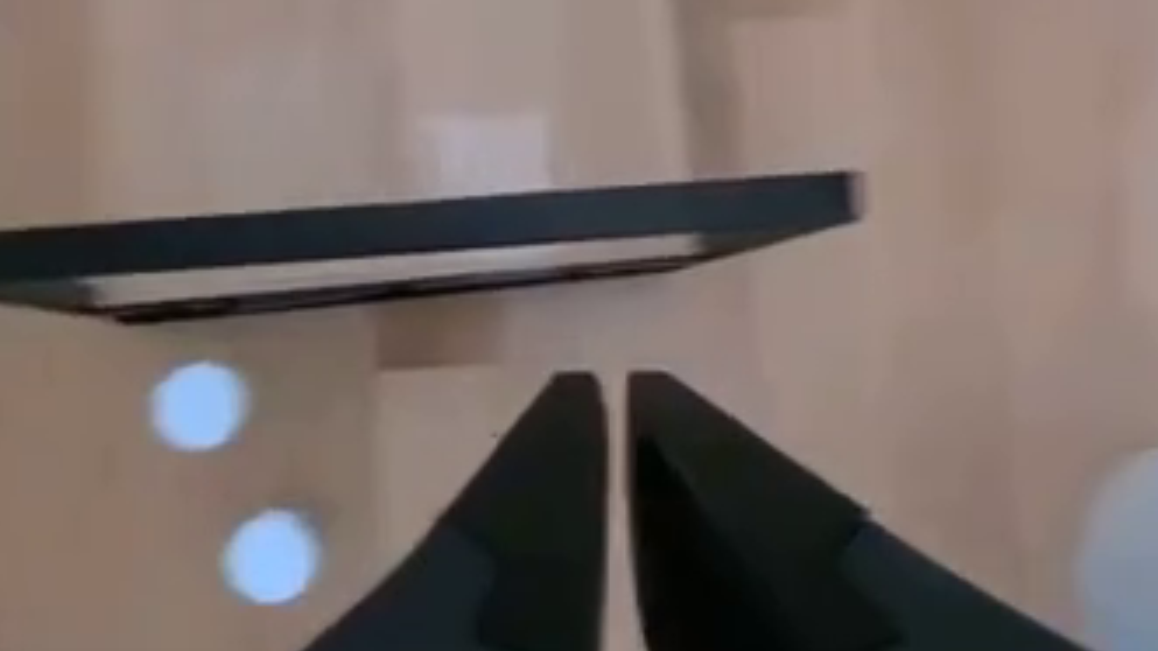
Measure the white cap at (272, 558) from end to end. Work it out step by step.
Real size: about 2.8 cm
Endpoints: (225, 558), (320, 558)
Size in the image = 320 - 225 = 95 px
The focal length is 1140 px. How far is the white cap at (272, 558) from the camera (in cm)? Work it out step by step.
Distance from the camera = focal length * real size / size in the image = 1140 * 2.8 / 95 = 33.6 cm
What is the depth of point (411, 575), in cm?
6.6
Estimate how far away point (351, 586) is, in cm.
40.1
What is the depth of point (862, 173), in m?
0.426
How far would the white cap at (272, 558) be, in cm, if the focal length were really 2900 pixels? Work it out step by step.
Distance from the camera = focal length * real size / size in the image = 2900 * 2.8 / 95 = 85.5 cm
